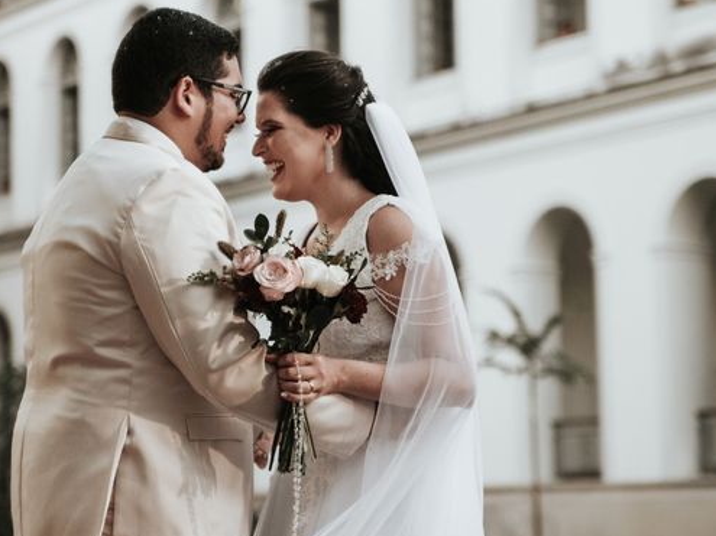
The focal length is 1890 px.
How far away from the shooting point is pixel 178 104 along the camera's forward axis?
14.0 feet

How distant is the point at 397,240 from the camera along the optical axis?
489 cm

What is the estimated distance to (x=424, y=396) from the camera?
15.5 feet

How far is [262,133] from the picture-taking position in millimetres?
4965

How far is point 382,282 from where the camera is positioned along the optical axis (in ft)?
16.0

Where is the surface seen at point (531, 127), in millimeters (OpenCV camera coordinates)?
(2159, -1746, 23518)

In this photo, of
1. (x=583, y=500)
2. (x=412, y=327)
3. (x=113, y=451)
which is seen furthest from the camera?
(x=583, y=500)

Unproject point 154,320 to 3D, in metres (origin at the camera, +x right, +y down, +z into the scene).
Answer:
(-0.44, 0.11, 4.05)

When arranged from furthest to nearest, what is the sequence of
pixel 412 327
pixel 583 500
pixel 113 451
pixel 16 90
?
pixel 16 90 → pixel 583 500 → pixel 412 327 → pixel 113 451

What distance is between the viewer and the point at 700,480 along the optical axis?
68.2ft

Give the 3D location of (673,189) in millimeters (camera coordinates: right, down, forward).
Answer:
(3615, -896, 21703)

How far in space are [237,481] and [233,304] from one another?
0.40 meters

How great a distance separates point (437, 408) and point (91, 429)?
1.07m

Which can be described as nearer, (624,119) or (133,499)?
(133,499)

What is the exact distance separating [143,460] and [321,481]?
36.8 inches

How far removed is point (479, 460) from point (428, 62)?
2110 cm

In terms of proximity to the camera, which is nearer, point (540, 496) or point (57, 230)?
point (57, 230)

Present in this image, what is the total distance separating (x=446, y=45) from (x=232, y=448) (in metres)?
22.3

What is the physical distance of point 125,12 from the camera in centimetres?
3155

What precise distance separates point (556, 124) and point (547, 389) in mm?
3385

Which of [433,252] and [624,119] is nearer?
[433,252]

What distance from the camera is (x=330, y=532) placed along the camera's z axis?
4765mm

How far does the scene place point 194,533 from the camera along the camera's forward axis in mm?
4060
